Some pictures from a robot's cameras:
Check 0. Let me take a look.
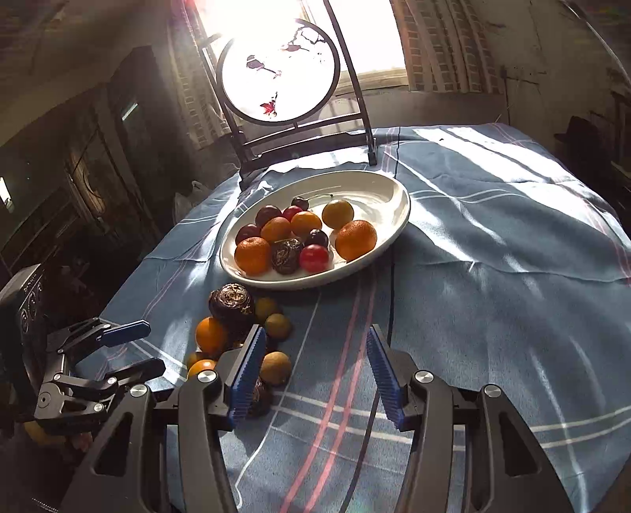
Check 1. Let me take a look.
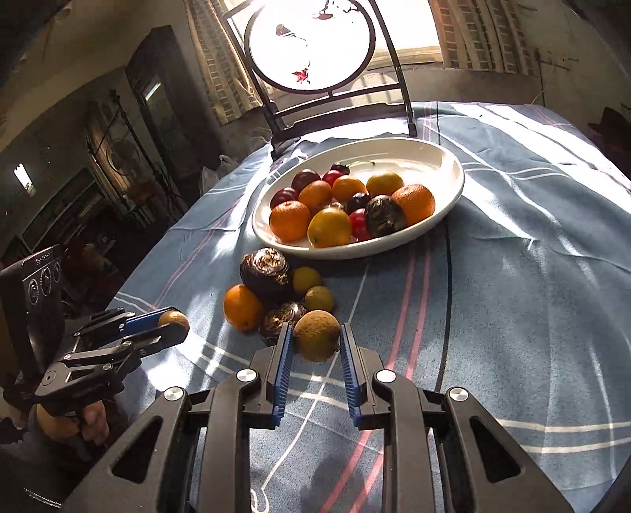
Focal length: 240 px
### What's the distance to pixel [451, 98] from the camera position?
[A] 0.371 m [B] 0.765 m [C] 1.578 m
[B]

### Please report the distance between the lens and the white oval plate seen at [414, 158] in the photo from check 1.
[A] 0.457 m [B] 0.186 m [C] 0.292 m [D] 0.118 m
[C]

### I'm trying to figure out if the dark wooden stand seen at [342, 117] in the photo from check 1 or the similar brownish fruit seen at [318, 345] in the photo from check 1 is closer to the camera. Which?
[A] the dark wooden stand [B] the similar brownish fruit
[B]

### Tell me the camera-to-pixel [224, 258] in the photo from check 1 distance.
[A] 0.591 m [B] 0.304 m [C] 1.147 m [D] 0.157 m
[B]

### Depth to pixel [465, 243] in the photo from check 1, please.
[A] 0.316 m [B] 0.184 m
[B]

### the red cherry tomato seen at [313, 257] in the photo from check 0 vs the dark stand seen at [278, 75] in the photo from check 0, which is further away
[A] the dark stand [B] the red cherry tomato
[A]

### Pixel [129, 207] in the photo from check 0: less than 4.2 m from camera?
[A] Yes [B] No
[A]

